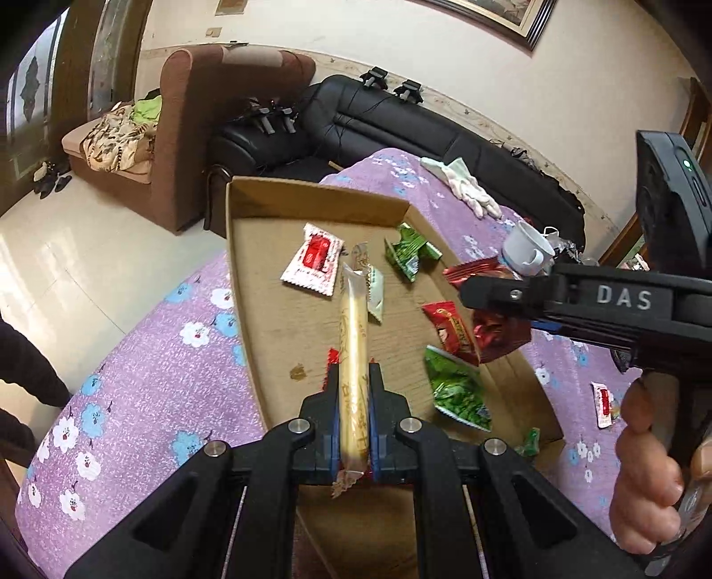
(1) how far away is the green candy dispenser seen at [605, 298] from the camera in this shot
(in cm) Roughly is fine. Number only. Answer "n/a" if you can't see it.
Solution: n/a
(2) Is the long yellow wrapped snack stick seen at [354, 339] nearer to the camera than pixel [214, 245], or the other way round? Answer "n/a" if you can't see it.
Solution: long yellow wrapped snack stick seen at [354, 339]
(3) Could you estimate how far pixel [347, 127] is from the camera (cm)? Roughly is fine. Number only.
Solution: 127
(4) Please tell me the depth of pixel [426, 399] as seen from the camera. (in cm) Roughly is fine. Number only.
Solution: 18
